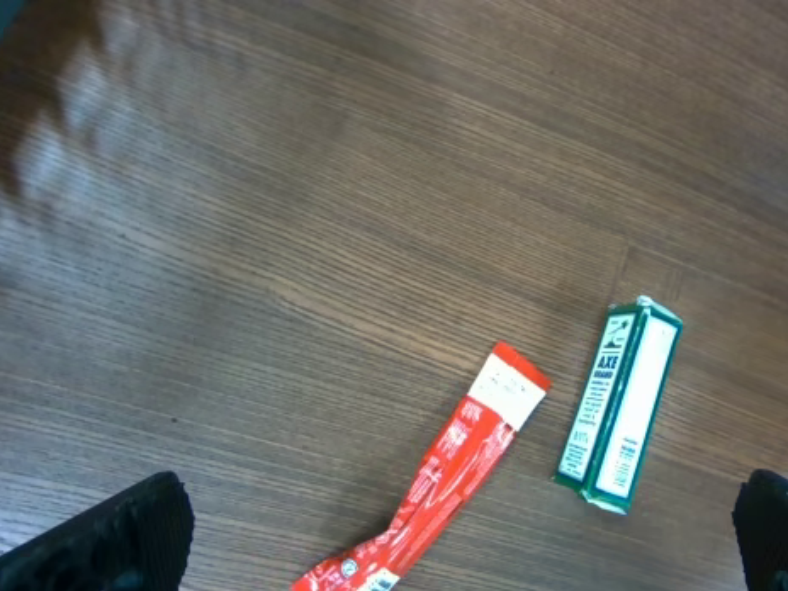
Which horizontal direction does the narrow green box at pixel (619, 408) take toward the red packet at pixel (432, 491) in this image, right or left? Left
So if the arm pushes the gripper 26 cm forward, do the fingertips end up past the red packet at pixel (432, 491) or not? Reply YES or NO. YES
